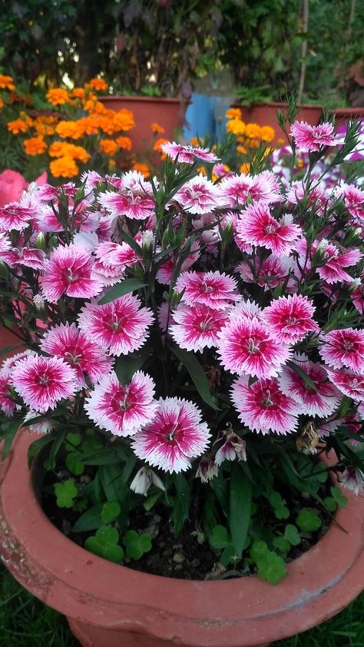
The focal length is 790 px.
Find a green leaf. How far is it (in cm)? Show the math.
Position in the image: (239, 507)
Opposite edges: (239, 464), (239, 556)
Apparent span = 556 - 464 = 92 px
Actual span ≈ 5.2 cm
Depth = focal length · actual span / apparent span = 790 · 5.2 / 92 = 44.7 cm
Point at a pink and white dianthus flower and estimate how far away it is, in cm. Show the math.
Position in the image: (173, 436)
Opposite edges: (148, 462), (197, 407)
Apparent span = √((197 - 148)² + (462 - 407)²) = 74 px
Actual span ≈ 3.8 cm
Depth = focal length · actual span / apparent span = 790 · 3.8 / 74 = 40.6 cm
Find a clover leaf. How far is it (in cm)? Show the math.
Position in the image: (105, 544)
Opposite edges: (94, 535), (123, 558)
Apparent span = √((123 - 94)² + (558 - 535)²) = 37 px
Actual span ≈ 2.2 cm
Depth = focal length · actual span / apparent span = 790 · 2.2 / 37 = 47.0 cm
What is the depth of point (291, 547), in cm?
49.5
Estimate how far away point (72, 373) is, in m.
0.395
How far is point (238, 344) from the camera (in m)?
0.380
